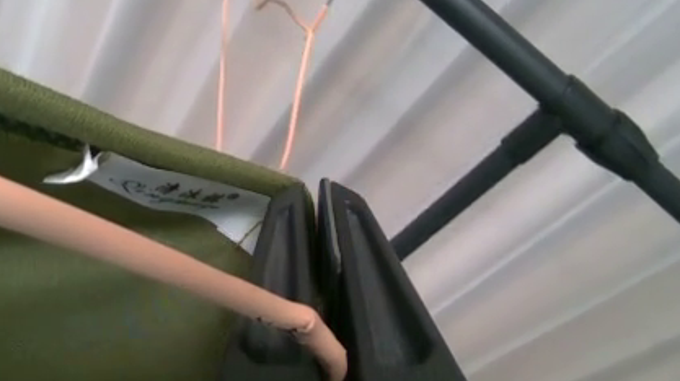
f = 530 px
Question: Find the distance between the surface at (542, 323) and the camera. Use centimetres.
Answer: Approx. 133.7 cm

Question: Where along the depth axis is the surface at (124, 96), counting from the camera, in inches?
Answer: Approx. 50.3 in

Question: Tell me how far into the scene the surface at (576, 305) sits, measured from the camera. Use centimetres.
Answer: Approx. 129.0 cm

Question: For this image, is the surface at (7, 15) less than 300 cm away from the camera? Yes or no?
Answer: Yes

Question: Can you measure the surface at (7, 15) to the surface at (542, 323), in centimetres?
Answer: Approx. 152.3 cm

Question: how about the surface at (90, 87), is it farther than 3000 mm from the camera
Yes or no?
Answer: No

